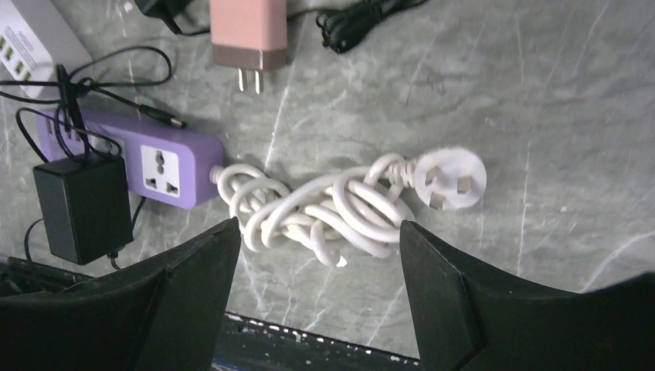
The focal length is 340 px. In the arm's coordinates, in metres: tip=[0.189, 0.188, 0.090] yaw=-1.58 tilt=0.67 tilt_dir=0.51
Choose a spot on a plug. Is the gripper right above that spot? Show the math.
Plug: at (249, 21)
Going straight down, the gripper lands at: (353, 194)
Gap right in the picture ~ -0.064 m
Gap up in the picture ~ 0.092 m
Picture right, in the arm's axes = (cos(yaw), sin(yaw)) = (cos(-1.58), sin(-1.58)) = (-0.009, -1.000)
Picture up, in the arm's axes = (-sin(yaw), cos(yaw)) = (1.000, -0.009)
Move = gap right * picture right + gap up * picture up = -0.064 * (-0.009, -1.000) + 0.092 * (1.000, -0.009) = (0.093, 0.063) m
Target = tip + move = (0.189, 0.188) + (0.093, 0.063) = (0.282, 0.251) m
Length of the move = sqrt(0.093**2 + 0.063**2) = 0.112 m
Lined up (within 0.02 m)? 0.112 >= 0.02, so no
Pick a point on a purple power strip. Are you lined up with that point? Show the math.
Purple power strip: at (196, 147)
Going straight down, the gripper lands at: (353, 194)
Gap right in the picture ~ -0.116 m
Gap up in the picture ~ 0.017 m
Picture right, in the arm's axes = (cos(yaw), sin(yaw)) = (cos(-1.58), sin(-1.58)) = (-0.009, -1.000)
Picture up, in the arm's axes = (-sin(yaw), cos(yaw)) = (1.000, -0.009)
Move = gap right * picture right + gap up * picture up = -0.116 * (-0.009, -1.000) + 0.017 * (1.000, -0.009) = (0.018, 0.116) m
Target = tip + move = (0.189, 0.188) + (0.018, 0.116) = (0.207, 0.304) m
Length of the move = sqrt(0.018**2 + 0.116**2) = 0.117 m
Lined up (within 0.02 m)? 0.117 >= 0.02, so no
